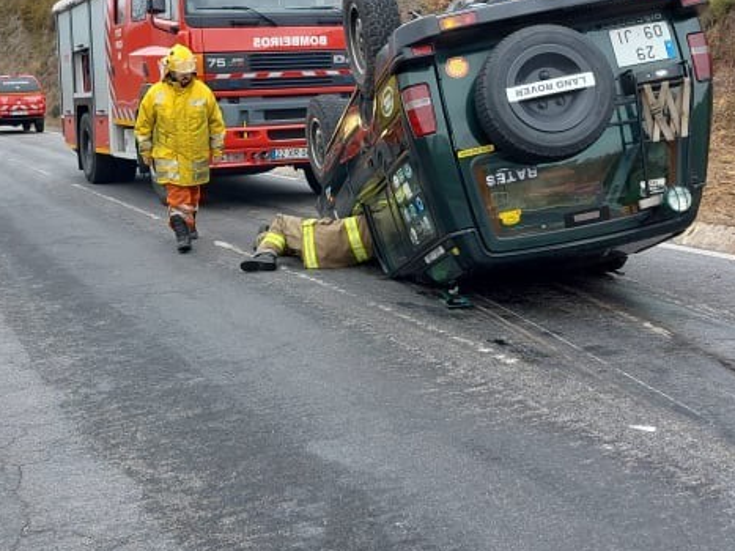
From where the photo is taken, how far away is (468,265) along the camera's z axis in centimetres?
652

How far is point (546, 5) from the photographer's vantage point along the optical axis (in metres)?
6.14

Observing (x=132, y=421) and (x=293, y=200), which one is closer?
(x=132, y=421)

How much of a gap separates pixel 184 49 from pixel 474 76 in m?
3.79

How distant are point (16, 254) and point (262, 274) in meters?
2.89

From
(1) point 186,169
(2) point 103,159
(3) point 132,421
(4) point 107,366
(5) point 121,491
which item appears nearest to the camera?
(5) point 121,491

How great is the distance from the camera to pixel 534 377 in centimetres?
545

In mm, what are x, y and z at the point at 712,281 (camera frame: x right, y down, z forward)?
(2252, 33, 7517)

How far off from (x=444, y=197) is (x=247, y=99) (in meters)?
5.80

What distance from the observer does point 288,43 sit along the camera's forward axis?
11683mm

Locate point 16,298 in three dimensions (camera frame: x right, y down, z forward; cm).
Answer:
(-256, 17, 792)

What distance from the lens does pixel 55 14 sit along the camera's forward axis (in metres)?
17.0

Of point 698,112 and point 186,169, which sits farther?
point 186,169

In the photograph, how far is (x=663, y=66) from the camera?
20.8ft

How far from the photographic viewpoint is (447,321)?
6638 mm

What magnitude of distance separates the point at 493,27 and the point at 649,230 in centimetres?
149

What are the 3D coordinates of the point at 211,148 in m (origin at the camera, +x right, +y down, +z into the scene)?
(-1.38, -1.12, 9.69)

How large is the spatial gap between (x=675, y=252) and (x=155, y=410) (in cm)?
491

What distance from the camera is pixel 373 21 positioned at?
7.73 meters

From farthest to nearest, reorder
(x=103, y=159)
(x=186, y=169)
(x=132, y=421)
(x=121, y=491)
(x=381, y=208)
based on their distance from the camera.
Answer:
(x=103, y=159)
(x=186, y=169)
(x=381, y=208)
(x=132, y=421)
(x=121, y=491)

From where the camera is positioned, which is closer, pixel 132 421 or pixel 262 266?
pixel 132 421

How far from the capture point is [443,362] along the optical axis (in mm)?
5752

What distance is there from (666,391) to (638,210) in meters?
1.67
